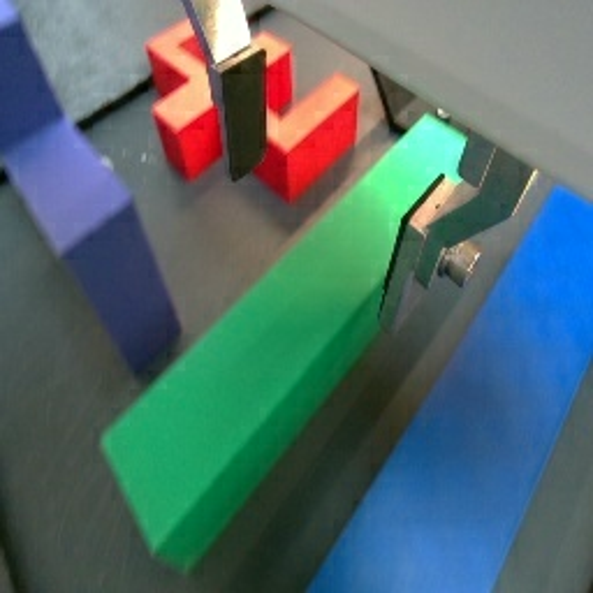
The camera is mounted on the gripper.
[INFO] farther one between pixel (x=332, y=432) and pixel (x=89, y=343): pixel (x=89, y=343)
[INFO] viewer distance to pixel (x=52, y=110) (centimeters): 16.1
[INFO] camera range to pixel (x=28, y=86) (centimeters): 15.1
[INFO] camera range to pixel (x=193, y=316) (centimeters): 19.3
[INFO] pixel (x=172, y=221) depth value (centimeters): 22.7
